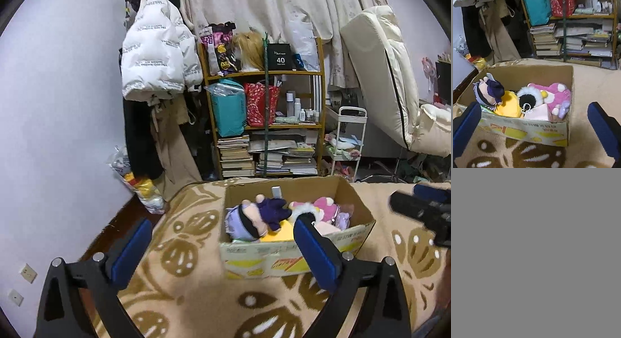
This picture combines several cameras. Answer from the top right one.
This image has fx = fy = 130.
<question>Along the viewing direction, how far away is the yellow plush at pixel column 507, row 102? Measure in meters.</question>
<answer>0.314</answer>
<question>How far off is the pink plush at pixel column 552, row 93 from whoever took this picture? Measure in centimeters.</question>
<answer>31.7</answer>
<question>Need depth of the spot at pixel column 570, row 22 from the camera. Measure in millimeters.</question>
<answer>934</answer>
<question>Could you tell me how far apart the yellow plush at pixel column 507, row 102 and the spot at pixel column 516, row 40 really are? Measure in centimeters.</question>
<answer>94.5</answer>
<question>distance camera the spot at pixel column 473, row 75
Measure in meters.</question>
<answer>1.287</answer>
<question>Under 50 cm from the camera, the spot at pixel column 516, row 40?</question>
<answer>No</answer>
